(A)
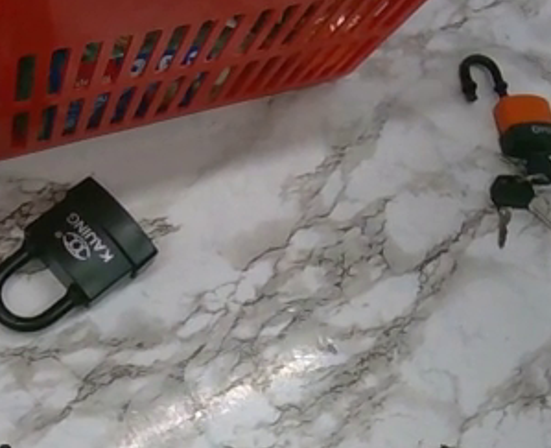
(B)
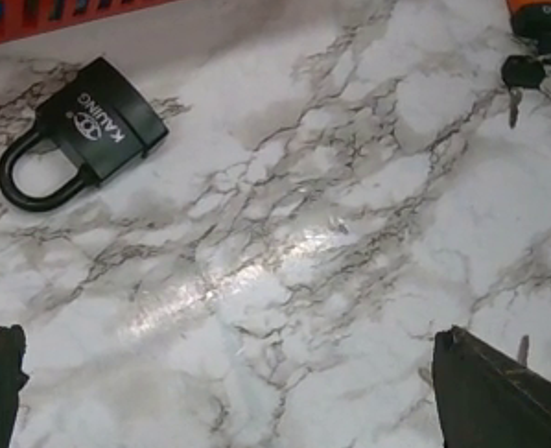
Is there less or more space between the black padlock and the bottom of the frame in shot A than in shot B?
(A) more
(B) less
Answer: B
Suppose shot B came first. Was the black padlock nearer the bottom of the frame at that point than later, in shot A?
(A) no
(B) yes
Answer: A
